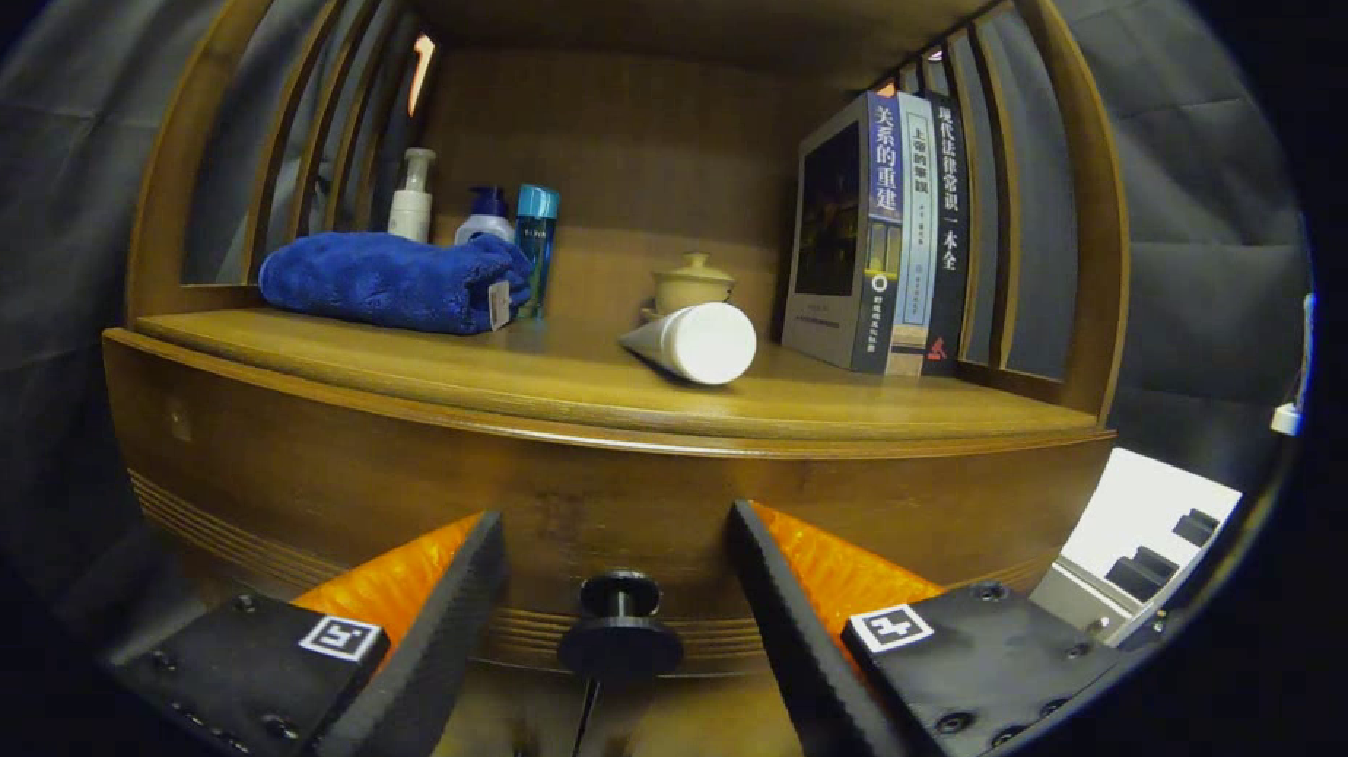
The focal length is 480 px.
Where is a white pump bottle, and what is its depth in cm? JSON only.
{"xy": [413, 197], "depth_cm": 47.2}
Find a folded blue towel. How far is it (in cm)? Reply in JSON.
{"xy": [394, 279], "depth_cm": 26.7}
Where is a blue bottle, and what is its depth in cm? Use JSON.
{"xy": [536, 237], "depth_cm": 47.4}
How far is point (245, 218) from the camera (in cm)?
25.4
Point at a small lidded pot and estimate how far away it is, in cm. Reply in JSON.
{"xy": [690, 285], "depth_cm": 43.6}
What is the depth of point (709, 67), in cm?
49.4
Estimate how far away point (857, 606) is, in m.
0.079
